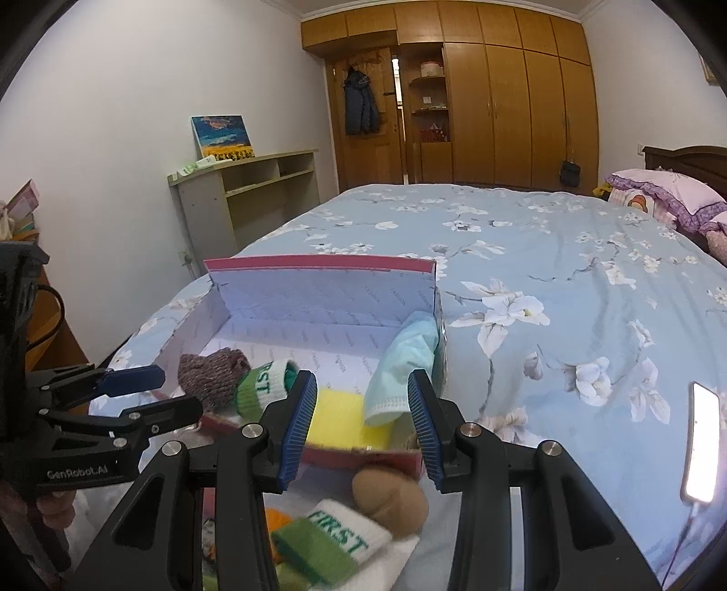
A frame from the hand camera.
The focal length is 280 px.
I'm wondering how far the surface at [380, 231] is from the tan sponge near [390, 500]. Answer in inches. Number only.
22.1

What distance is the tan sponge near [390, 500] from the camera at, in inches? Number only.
5.4

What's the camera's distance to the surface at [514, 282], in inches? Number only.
15.0

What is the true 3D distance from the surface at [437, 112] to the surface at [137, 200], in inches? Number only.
116.5

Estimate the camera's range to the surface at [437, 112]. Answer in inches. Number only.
99.0

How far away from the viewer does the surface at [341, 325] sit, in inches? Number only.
12.7

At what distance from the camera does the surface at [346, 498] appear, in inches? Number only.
6.7

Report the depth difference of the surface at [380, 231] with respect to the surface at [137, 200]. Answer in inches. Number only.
-15.5

